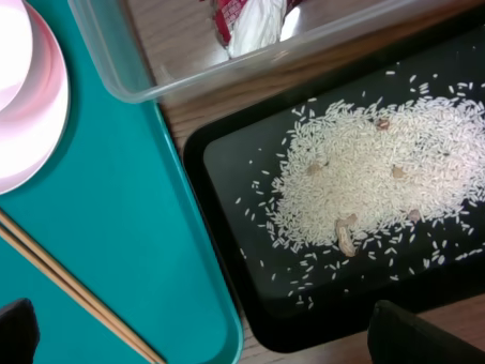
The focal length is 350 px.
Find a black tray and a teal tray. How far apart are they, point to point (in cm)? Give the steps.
Black tray: at (288, 330), depth ≈ 29.4 cm
Teal tray: at (105, 208), depth ≈ 32.0 cm
Offset in the image plane ≈ 19.2 cm
Depth offset = 32.0 - 29.4 = 2.6 cm
Distance = √(offset in the image plane² + depth offset²) = √(19.2² + 2.6²) = 19.4 cm
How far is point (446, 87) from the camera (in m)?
0.270
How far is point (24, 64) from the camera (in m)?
0.311
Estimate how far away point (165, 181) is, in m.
0.309
